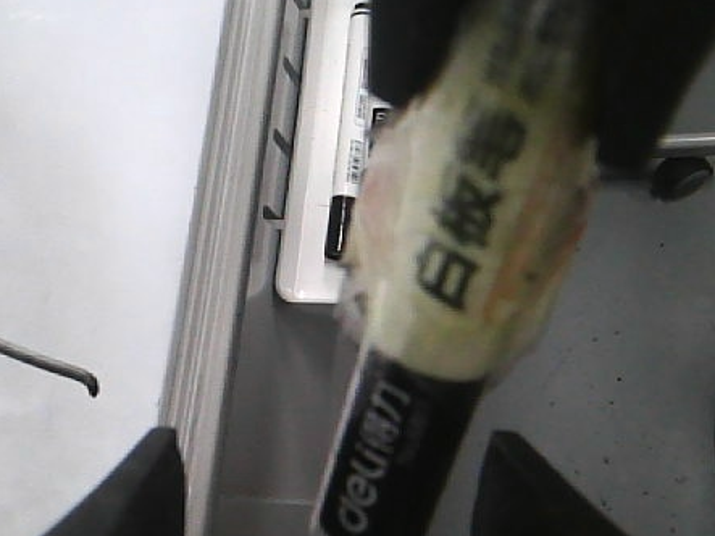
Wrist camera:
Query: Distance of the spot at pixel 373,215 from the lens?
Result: 8.7 centimeters
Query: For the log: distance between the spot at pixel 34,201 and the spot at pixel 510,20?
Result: 17.4 centimeters
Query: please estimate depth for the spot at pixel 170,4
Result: 24.4 centimeters
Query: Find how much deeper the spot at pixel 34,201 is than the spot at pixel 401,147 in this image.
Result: 12.9 centimeters
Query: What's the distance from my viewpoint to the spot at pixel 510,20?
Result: 6.9 centimeters
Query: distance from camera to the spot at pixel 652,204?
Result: 103.9 centimeters
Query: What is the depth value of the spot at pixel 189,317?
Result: 23.0 centimeters
